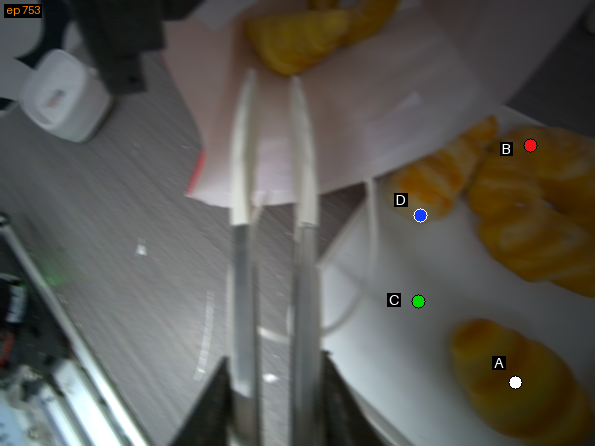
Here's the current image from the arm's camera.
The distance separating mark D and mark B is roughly 4.1 inches.
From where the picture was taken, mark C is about 9.4 inches away.
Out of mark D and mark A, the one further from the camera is mark D.
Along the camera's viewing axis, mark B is 9.2 inches out.
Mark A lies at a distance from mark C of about 3.0 inches.
